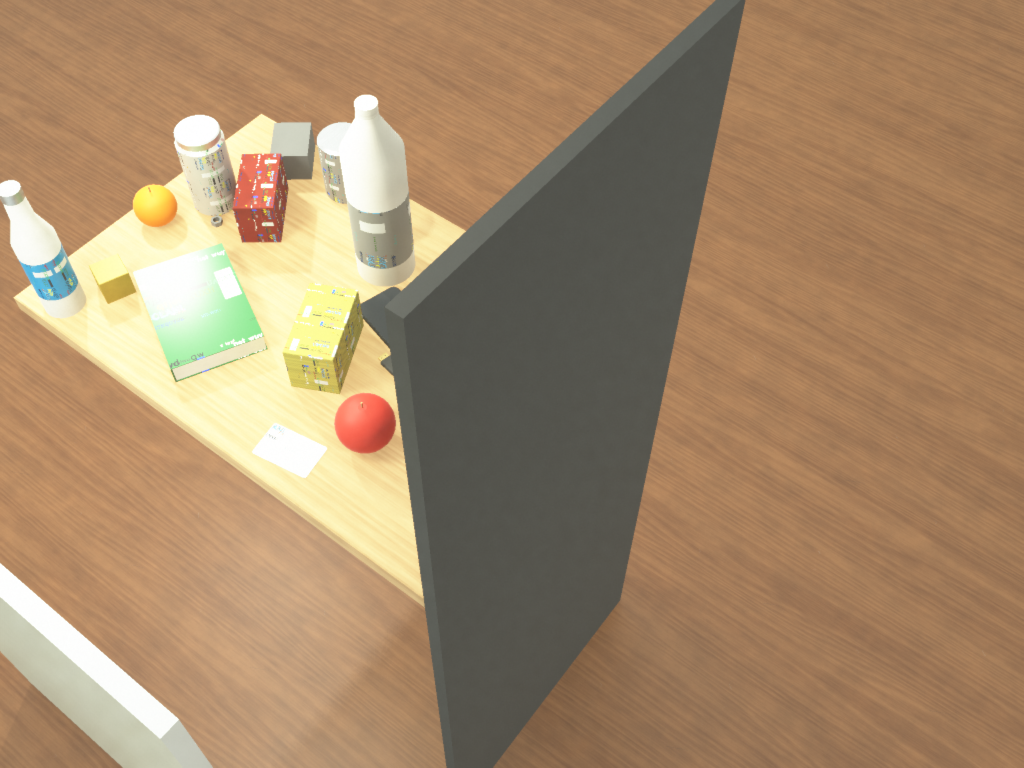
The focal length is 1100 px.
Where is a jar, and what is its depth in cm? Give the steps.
Location: (206, 164)
Edges: (192, 116), (222, 214)
Apparent size = √((222 - 192)² + (214 - 116)²) = 102 px
Actual size ≈ 15.7 cm
Distance = focal length × actual size / apparent size = 1100 × 15.7 / 102 = 169.3 cm
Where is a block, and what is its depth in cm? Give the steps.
Location: (112, 278)
Edges: (104, 259), (121, 298)
Apparent size = √((121 - 104)² + (298 - 259)²) = 43 px
Actual size ≈ 6.2 cm
Distance = focal length × actual size / apparent size = 1100 × 6.2 / 43 = 158.6 cm
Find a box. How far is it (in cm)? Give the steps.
Location: (261, 198)
Edges: (254, 242), (266, 154)
Apparent size = √((266 - 254)² + (242 - 154)²) = 89 px
Actual size ≈ 13.7 cm
Distance = focal length × actual size / apparent size = 1100 × 13.7 / 89 = 169.3 cm
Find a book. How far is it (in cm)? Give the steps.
Location: (199, 312)
Edges: (154, 328), (244, 294)
Apparent size = √((244 - 154)² + (328 - 294)²) = 96 px
Actual size ≈ 13.4 cm
Distance = focal length × actual size / apparent size = 1100 × 13.4 / 96 = 153.5 cm
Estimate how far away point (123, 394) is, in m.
2.59
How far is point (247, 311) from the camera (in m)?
1.57
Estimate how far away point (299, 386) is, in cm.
152.7
